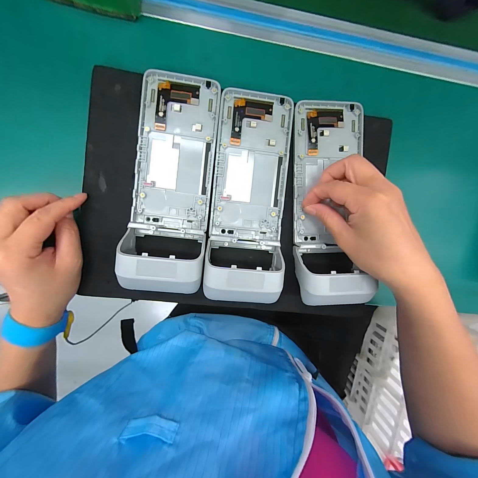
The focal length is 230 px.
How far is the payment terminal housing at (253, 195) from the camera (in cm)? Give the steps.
Opposite edges: (260, 92), (241, 302)
Real size ≈ 22.4 cm
Apparent size = √((260 - 241)² + (302 - 92)²) = 211 px
Distance = focal length · real size / apparent size = 230 · 22.4 / 211 = 24.4 cm
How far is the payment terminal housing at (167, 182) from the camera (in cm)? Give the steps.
Opposite edges: (180, 73), (155, 292)
Real size ≈ 22.7 cm
Apparent size = √((180 - 155)² + (292 - 73)²) = 220 px
Distance = focal length · real size / apparent size = 230 · 22.7 / 220 = 23.7 cm
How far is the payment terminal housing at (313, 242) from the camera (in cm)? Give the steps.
Opposite edges: (321, 100), (338, 305)
Real size ≈ 23.9 cm
Apparent size = √((338 - 321)² + (305 - 100)²) = 206 px
Distance = focal length · real size / apparent size = 230 · 23.9 / 206 = 26.7 cm
